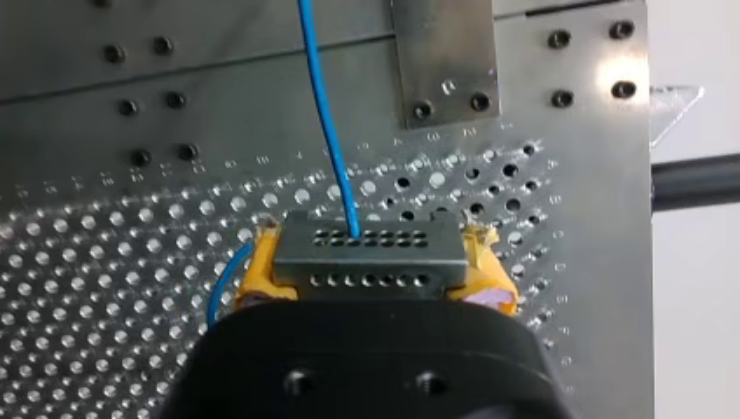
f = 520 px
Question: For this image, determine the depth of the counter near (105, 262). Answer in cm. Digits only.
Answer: 36.7

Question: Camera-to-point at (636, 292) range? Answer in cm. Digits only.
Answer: 32.2

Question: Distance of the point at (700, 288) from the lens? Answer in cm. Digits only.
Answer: 34.3

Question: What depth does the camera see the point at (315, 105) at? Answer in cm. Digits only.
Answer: 32.0

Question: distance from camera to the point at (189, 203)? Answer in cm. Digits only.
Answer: 34.8

